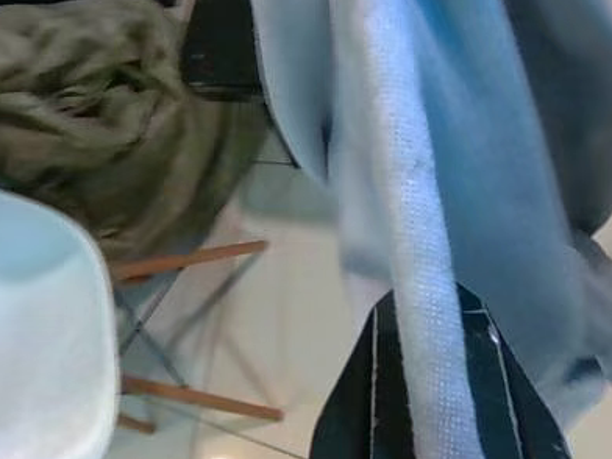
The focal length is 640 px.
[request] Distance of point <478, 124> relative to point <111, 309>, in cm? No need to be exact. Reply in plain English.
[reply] Measured point to point, point <111, 309> and point <478, 124> are 86 centimetres apart.
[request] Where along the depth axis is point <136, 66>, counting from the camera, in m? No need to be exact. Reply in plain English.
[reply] In camera coordinates, point <136, 66> has a depth of 1.10 metres.
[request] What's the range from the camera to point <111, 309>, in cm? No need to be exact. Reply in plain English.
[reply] The depth of point <111, 309> is 90 centimetres.
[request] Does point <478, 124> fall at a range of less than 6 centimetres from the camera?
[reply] nope
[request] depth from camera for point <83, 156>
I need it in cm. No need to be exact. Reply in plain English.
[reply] The distance between the lens and point <83, 156> is 106 centimetres.
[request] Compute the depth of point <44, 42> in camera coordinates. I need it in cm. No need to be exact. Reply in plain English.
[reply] Point <44, 42> lies at roughly 106 centimetres from the camera.
